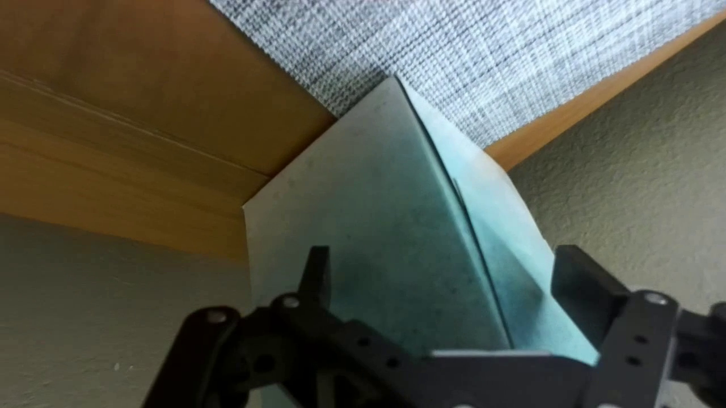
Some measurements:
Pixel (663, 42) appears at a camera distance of 8.2 inches.
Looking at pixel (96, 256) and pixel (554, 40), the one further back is pixel (96, 256).
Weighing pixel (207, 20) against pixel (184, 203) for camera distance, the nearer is pixel (207, 20).
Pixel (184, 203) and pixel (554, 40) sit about 7.9 inches from each other.
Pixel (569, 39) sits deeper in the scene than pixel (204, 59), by 1.5 inches.
